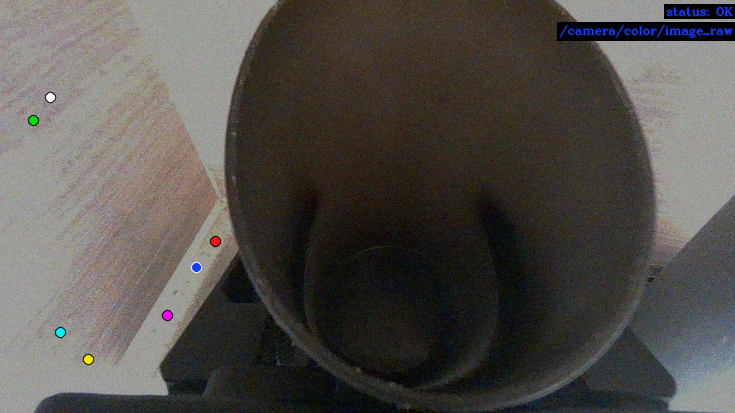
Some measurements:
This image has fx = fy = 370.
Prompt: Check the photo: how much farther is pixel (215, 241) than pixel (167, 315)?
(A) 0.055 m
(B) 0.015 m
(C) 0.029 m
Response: C

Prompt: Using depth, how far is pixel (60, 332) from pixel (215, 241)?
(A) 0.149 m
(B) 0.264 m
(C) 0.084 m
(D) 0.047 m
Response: C

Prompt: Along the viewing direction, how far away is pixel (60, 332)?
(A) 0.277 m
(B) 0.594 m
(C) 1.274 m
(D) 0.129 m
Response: D

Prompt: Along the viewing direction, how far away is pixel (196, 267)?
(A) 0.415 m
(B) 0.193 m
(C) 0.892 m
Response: B

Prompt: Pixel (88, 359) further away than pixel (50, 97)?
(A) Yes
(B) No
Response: A

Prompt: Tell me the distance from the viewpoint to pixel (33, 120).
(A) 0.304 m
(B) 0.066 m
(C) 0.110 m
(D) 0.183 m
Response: C

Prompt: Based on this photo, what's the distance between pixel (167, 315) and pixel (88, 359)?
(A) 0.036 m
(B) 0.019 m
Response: A

